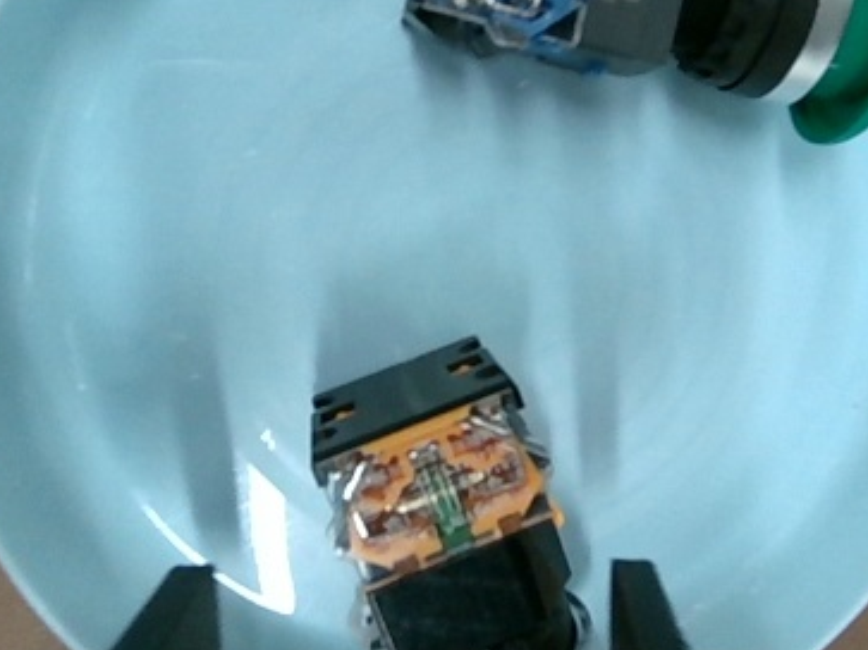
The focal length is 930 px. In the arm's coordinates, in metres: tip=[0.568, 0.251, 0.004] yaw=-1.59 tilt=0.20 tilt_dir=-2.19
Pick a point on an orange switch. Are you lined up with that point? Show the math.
Orange switch: at (431, 493)
Going straight down, the gripper lands at: (415, 601)
Gap right in the image ≈ 0.003 m
Gap up in the image ≈ 0.025 m
Image right, in the arm's axes = (cos(yaw), sin(yaw)) = (cos(-1.59), sin(-1.59)) = (-0.019, -1.000)
Image up, in the arm's axes = (-sin(yaw), cos(yaw)) = (1.000, -0.019)
Move = gap right · image right + gap up · image up = 0.003 · (-0.019, -1.000) + 0.025 · (1.000, -0.019) = (0.025, -0.003) m
Goal = tip + move = (0.568, 0.251) + (0.025, -0.003) = (0.593, 0.248) m
Distance to move = √(0.025² + (-0.003)²) = 0.025 m
Lined up (within 0.02 m)? 0.025 ≥ 0.02, so no
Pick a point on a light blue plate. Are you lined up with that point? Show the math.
Light blue plate: at (180, 268)
Going straight down, the gripper lands at: (415, 601)
Gap right in the image ≈ -0.038 m
Gap up in the image ≈ 0.059 m
Image right, in the arm's axes = (cos(yaw), sin(yaw)) = (cos(-1.59), sin(-1.59)) = (-0.019, -1.000)
Image up, in the arm's axes = (-sin(yaw), cos(yaw)) = (1.000, -0.019)
Move = gap right · image right + gap up · image up = -0.038 · (-0.019, -1.000) + 0.059 · (1.000, -0.019) = (0.060, 0.037) m
Goal = tip + move = (0.568, 0.251) + (0.060, 0.037) = (0.628, 0.288) m
Distance to move = √(0.060² + 0.037²) = 0.070 m
Lined up (within 0.02 m)? 0.070 ≥ 0.02, so no
